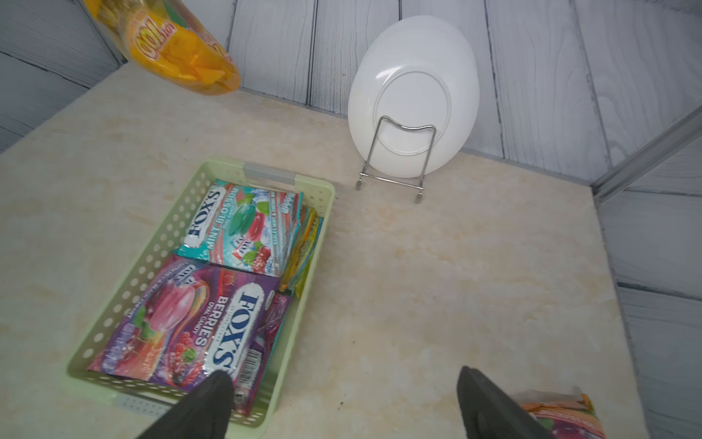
Input: Swinging the camera right or left would put the basket at pixel (103, 387) farther from the centre of view. Which is it?
1. left
2. right
Output: 2. right
Input: Looking at this photo directly, which side of the picture is the yellow bag at pixel (159, 35) on, left or right?
1. left
2. right
Output: 1. left
